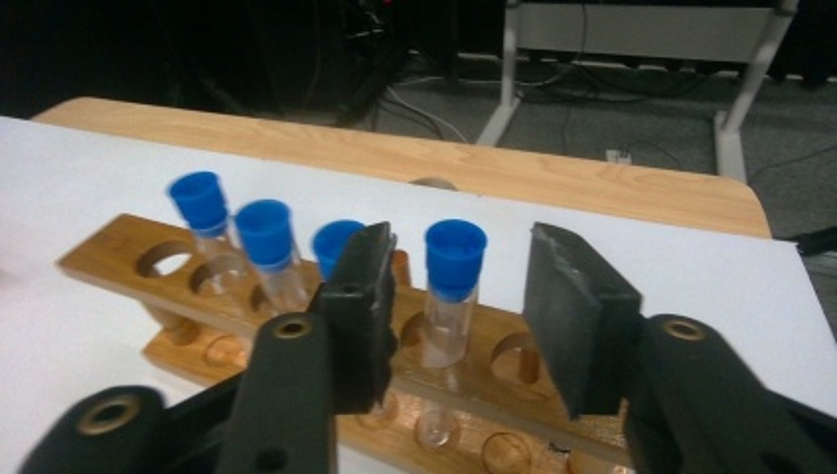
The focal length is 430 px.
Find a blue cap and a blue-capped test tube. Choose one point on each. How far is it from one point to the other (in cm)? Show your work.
Blue cap: pixel (455, 237), depth ≈ 11.7 cm
Blue-capped test tube: pixel (263, 218), depth ≈ 12.9 cm
Gap in the image plane ≈ 5.7 cm
Depth gap = 12.9 − 11.7 = 1.2 cm
Total distance = √(gap in the image plane² + depth gap²) = √(5.7² + 1.2²) = 5.8 cm
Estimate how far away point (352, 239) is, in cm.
9.1
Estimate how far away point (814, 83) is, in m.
1.659
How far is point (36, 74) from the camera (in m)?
1.106
